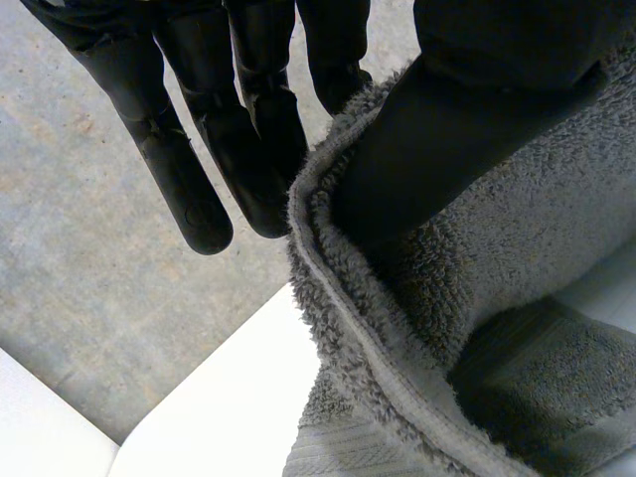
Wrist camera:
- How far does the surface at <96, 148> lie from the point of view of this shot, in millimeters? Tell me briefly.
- The range from the camera to the surface at <96, 148> is 616 millimeters.
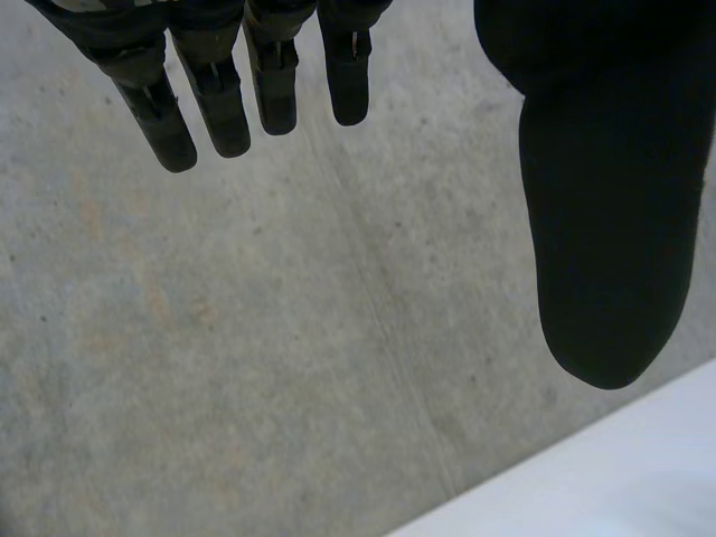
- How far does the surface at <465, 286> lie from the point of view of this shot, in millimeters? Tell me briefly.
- The range from the camera to the surface at <465, 286> is 720 millimeters.
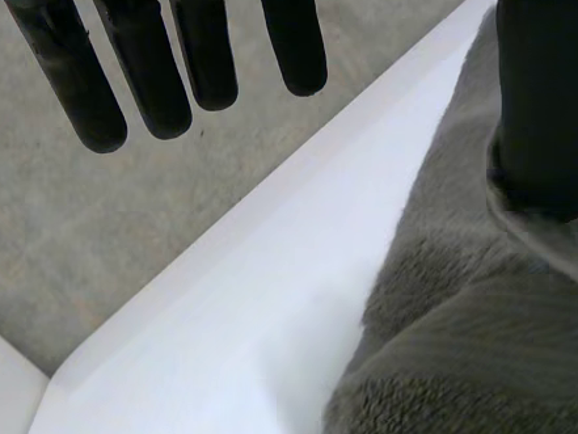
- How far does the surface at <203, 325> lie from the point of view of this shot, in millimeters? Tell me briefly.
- The range from the camera to the surface at <203, 325> is 454 millimeters.
